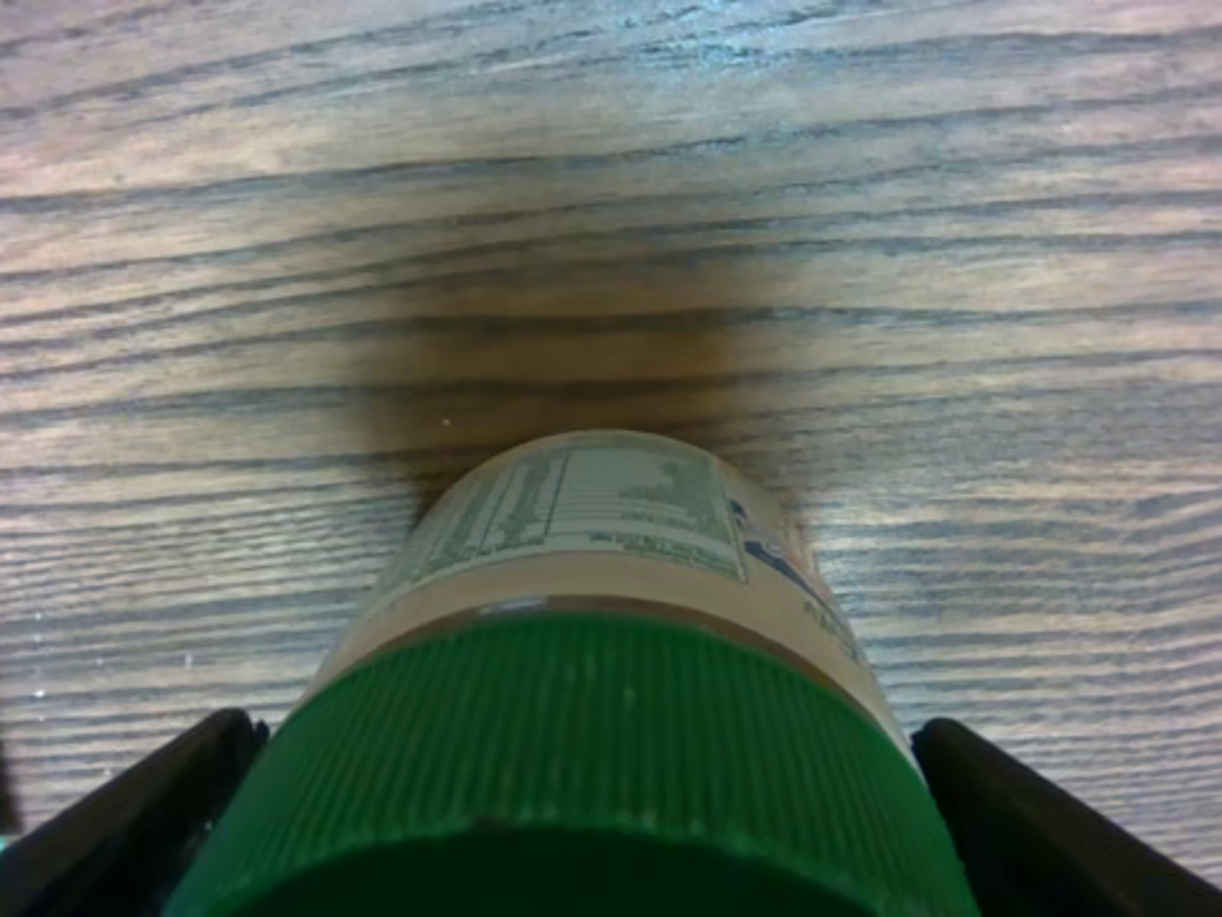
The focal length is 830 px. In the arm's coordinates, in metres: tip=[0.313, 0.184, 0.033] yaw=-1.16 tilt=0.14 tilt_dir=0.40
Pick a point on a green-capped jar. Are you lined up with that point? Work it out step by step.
Green-capped jar: at (596, 546)
Spot straight below the gripper: (608, 601)
Error right in the picture ≈ -0.001 m
Error up in the picture ≈ 0.028 m
Picture right, in the arm's axes = (cos(yaw), sin(yaw)) = (cos(-1.16), sin(-1.16)) = (0.399, -0.917)
Picture up, in the arm's axes = (-sin(yaw), cos(yaw)) = (0.917, 0.399)
Move = error right * picture right + error up * picture up = -0.001 * (0.399, -0.917) + 0.028 * (0.917, 0.399) = (0.025, 0.012) m
Target = tip + move = (0.313, 0.184) + (0.025, 0.012) = (0.338, 0.196) m
Distance to move = sqrt(0.025^2 + 0.012^2) = 0.028 m
Lined up (within 0.02 m)? 0.028 >= 0.02, so no
